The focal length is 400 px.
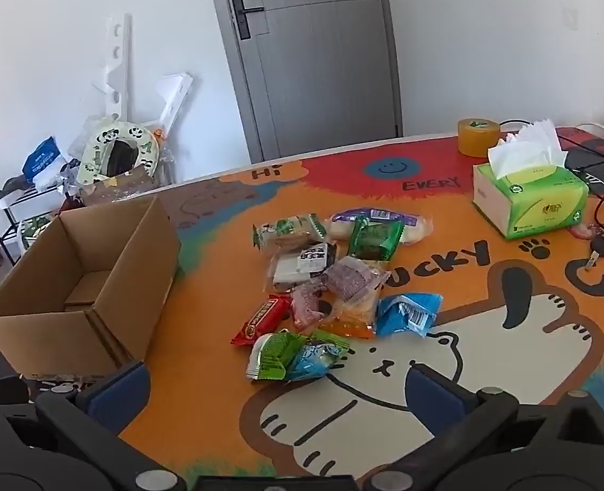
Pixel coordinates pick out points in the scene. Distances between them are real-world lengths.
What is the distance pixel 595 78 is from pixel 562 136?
7.94 inches

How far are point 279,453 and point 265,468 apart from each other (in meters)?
0.016

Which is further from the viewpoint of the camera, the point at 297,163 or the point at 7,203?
the point at 7,203

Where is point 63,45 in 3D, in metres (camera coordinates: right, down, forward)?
(-1.218, -1.079, 1.644)

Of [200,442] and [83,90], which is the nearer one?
[200,442]

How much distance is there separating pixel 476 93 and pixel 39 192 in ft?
7.109

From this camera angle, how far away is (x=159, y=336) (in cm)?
39.6

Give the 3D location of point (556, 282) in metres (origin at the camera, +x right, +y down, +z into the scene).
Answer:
(0.275, 0.035, 0.369)

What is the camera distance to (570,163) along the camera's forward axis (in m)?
0.596

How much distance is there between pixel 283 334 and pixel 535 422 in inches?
10.77

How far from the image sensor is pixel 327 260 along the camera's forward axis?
419 mm

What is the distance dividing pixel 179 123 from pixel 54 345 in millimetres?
1895

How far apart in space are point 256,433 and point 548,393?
0.242 meters

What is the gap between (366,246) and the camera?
43.7 centimetres

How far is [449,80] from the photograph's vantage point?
1.452 metres

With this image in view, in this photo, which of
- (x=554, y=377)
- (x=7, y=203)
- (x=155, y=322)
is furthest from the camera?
(x=7, y=203)

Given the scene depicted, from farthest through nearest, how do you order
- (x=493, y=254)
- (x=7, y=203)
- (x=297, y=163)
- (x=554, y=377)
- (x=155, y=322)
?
1. (x=7, y=203)
2. (x=297, y=163)
3. (x=493, y=254)
4. (x=155, y=322)
5. (x=554, y=377)

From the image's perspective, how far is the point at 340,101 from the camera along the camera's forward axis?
207.3 cm

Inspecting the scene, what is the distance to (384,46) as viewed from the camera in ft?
6.358

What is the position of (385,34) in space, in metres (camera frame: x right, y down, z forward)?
(0.458, -1.125, 1.898)

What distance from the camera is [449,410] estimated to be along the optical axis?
3.74 inches

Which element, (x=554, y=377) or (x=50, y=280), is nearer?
(x=554, y=377)

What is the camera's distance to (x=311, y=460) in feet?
0.861
